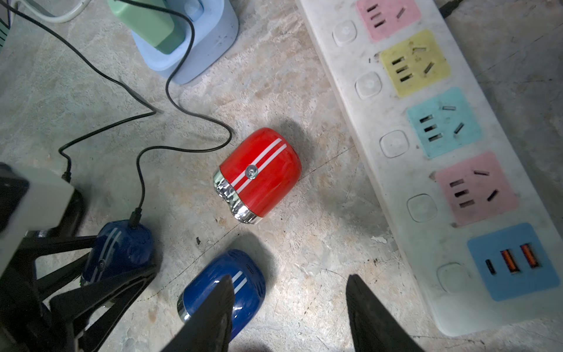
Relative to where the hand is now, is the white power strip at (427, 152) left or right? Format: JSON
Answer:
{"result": "right"}
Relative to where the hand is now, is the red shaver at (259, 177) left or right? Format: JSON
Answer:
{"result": "left"}
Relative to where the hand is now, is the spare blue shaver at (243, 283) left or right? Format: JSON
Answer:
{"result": "left"}
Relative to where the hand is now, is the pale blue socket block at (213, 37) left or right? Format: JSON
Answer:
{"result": "left"}
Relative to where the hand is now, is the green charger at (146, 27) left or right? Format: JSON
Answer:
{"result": "left"}
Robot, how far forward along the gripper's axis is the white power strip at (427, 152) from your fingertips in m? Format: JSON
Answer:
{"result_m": 0.060}
